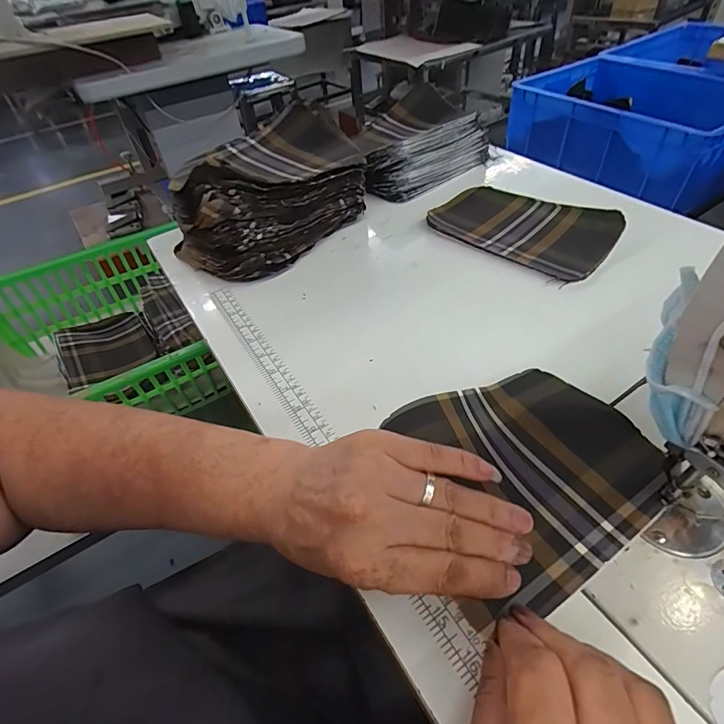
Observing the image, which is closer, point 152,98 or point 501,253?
point 501,253

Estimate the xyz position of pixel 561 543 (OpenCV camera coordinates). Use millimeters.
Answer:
(115, 105, 242)

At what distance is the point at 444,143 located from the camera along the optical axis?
574 mm

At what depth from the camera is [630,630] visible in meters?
0.23

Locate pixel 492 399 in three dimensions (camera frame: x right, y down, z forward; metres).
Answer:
(0.099, 0.028, 0.317)

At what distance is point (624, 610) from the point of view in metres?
0.23

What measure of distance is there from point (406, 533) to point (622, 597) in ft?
0.48

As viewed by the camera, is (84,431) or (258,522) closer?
(258,522)

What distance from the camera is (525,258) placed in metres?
0.45

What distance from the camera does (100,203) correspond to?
2195 millimetres

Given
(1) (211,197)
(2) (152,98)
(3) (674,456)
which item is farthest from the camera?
(2) (152,98)

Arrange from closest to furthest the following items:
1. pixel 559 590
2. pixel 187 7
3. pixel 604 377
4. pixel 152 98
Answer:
pixel 559 590
pixel 604 377
pixel 152 98
pixel 187 7

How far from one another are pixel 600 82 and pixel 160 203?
179.9 centimetres

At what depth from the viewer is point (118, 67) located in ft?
4.08

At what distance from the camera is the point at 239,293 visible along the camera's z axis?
46.3cm

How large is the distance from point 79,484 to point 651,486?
0.36 metres

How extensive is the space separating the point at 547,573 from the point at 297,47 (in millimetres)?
1867

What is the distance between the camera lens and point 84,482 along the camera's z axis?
10.05 inches

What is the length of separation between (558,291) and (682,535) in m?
0.24

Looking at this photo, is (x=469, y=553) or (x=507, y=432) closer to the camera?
(x=469, y=553)

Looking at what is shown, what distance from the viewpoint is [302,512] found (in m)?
0.22

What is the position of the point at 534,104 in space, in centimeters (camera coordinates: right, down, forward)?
(45.2, -67.6, 110.1)

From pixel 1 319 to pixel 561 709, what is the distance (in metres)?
0.93
